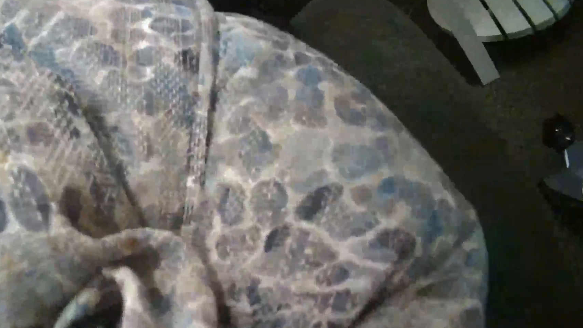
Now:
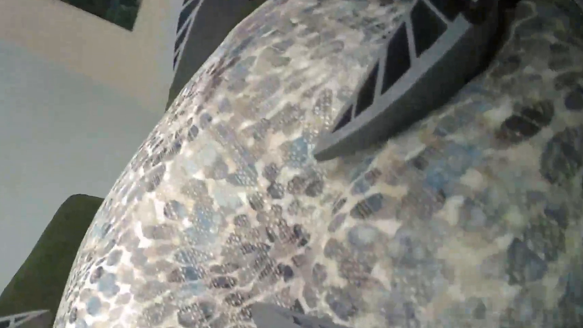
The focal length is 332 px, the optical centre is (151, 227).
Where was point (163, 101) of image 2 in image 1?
hidden
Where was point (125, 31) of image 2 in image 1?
out of view
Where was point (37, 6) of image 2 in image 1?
out of view
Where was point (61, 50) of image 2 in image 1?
out of view
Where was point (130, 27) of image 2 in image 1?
out of view
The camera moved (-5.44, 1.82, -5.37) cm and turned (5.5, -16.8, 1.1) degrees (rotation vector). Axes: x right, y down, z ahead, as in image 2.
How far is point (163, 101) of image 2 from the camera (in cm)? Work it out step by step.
Same point in image 1: hidden, so can't triangulate
Estimated depth ≈ 165.8 cm
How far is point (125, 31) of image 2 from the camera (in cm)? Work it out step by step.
Same point in image 1: out of view, so can't triangulate
Estimated depth ≈ 145.2 cm
